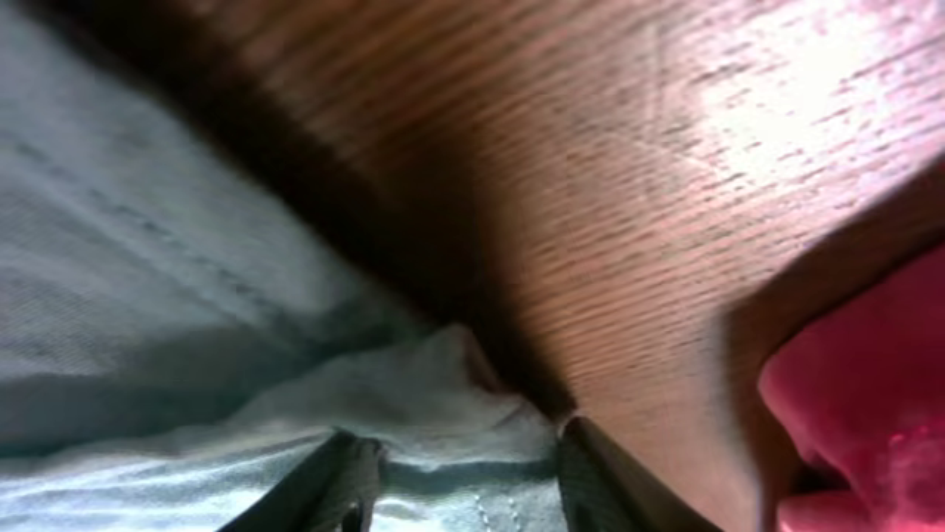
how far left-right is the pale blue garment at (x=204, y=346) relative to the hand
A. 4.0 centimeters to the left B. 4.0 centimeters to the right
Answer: A. 4.0 centimeters to the left
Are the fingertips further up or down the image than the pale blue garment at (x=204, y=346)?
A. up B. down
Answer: B. down
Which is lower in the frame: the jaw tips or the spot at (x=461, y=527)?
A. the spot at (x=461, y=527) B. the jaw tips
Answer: A. the spot at (x=461, y=527)
